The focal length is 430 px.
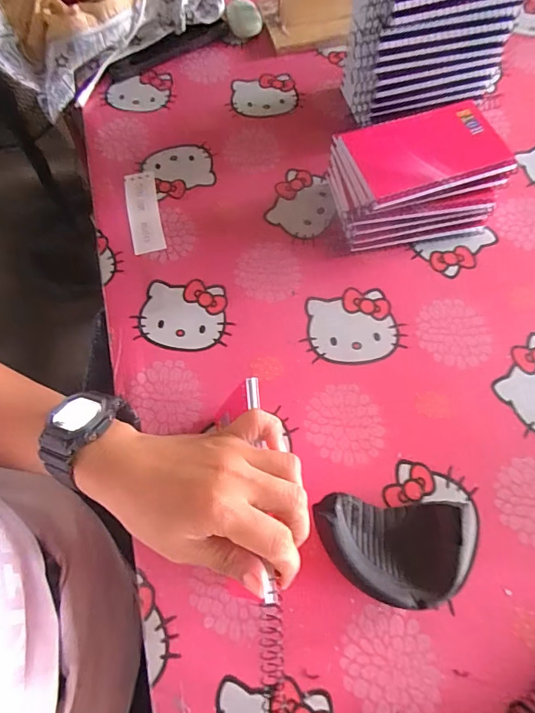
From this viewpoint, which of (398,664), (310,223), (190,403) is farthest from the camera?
(310,223)

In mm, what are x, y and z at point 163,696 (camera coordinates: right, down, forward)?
(-69, 224, 281)

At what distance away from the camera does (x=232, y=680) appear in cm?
28.6

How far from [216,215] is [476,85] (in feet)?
1.00

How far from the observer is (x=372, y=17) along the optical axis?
1.197ft

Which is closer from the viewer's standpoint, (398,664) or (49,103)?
(398,664)

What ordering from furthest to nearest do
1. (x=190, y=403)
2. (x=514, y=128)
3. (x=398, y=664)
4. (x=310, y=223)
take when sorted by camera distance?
1. (x=514, y=128)
2. (x=310, y=223)
3. (x=190, y=403)
4. (x=398, y=664)

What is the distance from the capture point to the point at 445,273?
0.41 metres

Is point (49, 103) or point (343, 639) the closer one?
point (343, 639)

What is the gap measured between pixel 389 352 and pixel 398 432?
0.07m

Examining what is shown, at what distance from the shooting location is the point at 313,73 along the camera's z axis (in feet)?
1.72

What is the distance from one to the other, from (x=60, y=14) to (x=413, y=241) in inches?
18.56

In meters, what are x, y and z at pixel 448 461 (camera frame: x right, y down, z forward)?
(0.141, 0.082, 0.342)

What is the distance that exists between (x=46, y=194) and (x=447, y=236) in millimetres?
1308

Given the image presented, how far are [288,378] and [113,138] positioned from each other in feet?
1.17

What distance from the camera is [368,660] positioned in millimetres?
292

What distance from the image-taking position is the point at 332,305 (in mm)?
396

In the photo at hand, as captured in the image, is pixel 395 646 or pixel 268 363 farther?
pixel 268 363

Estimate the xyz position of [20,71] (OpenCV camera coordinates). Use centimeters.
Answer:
(-29.0, -33.5, 48.0)

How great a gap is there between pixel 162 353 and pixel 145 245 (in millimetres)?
123

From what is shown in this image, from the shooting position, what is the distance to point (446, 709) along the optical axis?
0.28 metres

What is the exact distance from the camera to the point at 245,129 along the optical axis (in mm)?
487

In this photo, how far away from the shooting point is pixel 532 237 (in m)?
0.43
